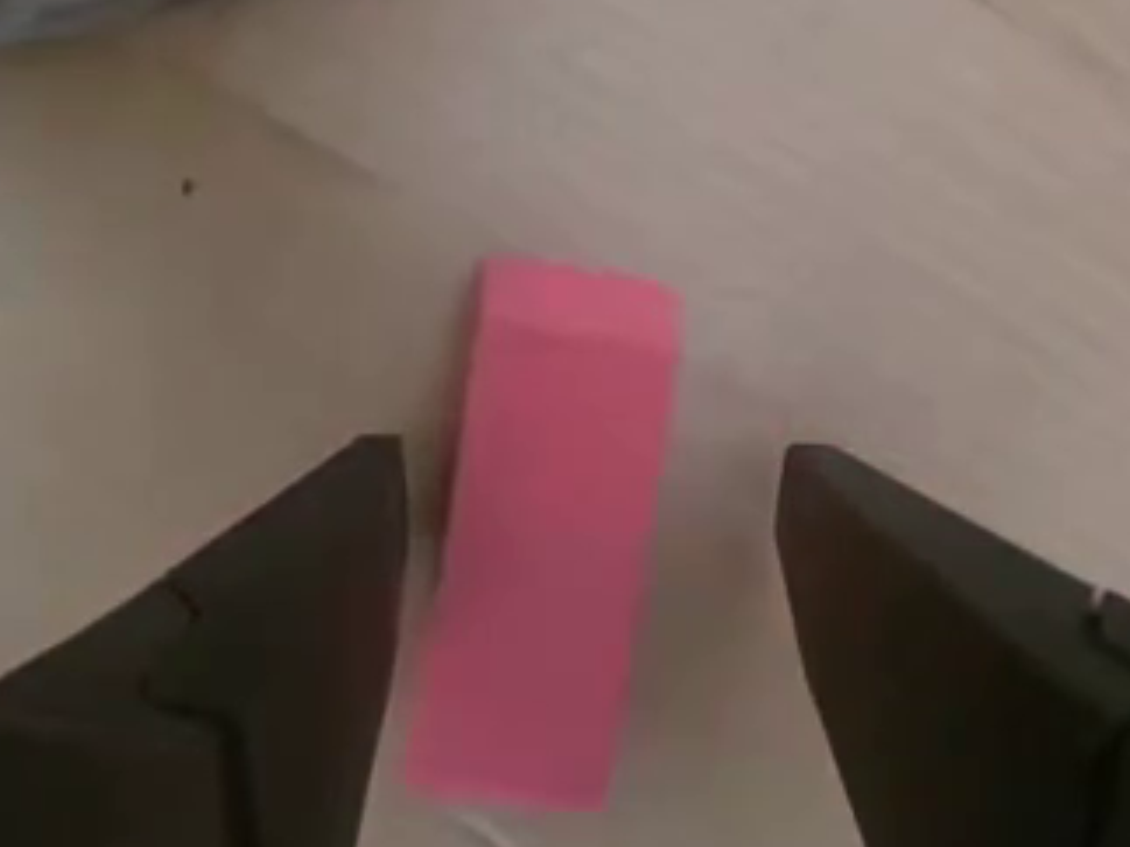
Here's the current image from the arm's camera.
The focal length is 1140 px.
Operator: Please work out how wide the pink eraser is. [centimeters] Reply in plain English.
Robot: The pink eraser is approximately 1.8 cm in width.
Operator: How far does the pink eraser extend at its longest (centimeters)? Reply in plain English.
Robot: Tip to tip, the pink eraser measures about 5.0 cm.
